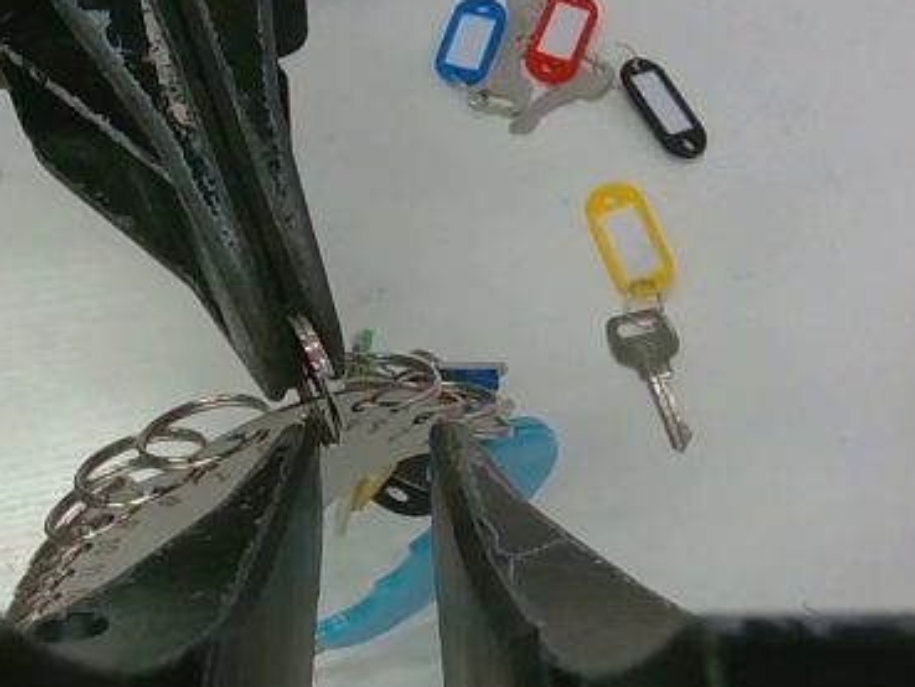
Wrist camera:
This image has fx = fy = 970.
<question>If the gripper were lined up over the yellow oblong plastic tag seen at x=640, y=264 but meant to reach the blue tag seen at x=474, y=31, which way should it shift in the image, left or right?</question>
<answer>Left.</answer>
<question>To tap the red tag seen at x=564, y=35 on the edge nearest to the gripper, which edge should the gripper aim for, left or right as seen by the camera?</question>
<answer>Left.</answer>
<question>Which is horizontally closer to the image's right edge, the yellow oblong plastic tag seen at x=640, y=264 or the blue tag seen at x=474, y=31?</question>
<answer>The yellow oblong plastic tag.</answer>
